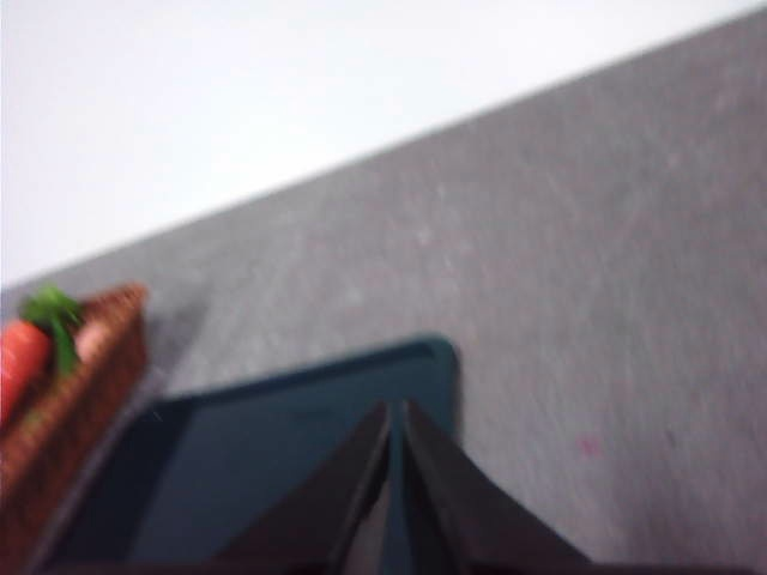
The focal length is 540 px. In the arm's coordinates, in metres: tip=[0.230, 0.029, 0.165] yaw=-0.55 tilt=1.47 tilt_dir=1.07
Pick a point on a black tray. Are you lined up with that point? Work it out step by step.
Black tray: at (240, 462)
Going straight down, the gripper lands: below the picture
Gap right in the picture ≈ -0.159 m
Gap up in the picture ≈ 0.154 m
Picture right, in the arm's axes = (cos(yaw), sin(yaw)) = (cos(-0.55), sin(-0.55)) = (0.853, -0.523)
Picture up, in the arm's axes = (-sin(yaw), cos(yaw)) = (0.523, 0.853)
Move = gap right * picture right + gap up * picture up = -0.159 * (0.853, -0.523) + 0.154 * (0.523, 0.853) = (-0.055, 0.215) m
Target = tip + move = (0.230, 0.029) + (-0.055, 0.215) = (0.175, 0.244) m
Length of the move = sqrt((-0.055)^2 + 0.215^2) = 0.222 m
Lined up (within 0.02 m)? 0.222 >= 0.02, so no
